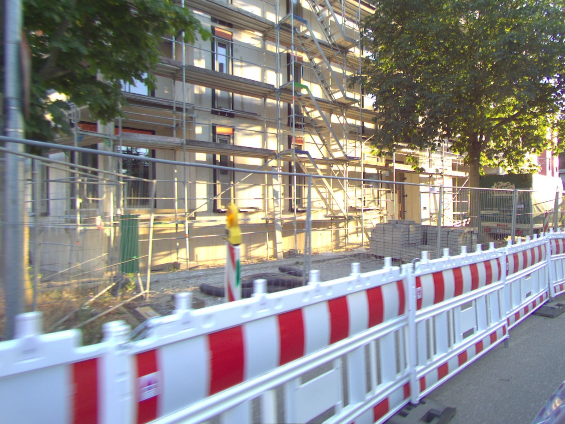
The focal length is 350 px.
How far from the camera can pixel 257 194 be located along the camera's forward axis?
12.2 meters

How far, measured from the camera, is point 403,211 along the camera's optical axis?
18.7 meters

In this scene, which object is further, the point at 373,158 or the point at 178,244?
the point at 373,158

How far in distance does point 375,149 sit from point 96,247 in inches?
376

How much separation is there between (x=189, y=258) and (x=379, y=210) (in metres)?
9.07

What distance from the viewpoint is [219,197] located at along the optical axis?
32.7ft

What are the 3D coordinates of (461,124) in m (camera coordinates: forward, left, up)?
(12.57, -6.52, 3.09)

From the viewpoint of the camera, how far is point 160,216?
1013cm

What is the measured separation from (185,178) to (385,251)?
673 cm

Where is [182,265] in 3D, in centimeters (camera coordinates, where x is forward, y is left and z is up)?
(1003, 283, -146)

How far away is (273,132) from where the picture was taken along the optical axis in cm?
1256

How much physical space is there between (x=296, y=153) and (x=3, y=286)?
8.28 meters

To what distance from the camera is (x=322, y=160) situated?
13294 millimetres

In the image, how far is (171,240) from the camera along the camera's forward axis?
34.1 ft

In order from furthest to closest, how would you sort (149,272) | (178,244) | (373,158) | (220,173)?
(373,158) > (220,173) > (178,244) > (149,272)

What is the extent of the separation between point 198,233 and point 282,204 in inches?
107

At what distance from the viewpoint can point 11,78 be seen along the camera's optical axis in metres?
3.32

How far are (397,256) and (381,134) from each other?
4344 millimetres

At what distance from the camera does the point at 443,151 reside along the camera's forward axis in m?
19.4

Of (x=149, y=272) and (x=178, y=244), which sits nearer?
(x=149, y=272)

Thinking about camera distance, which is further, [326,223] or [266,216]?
[326,223]

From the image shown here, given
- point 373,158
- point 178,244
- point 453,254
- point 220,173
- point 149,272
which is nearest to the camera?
point 453,254

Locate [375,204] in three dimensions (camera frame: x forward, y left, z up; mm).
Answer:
(15895, -4239, 321)
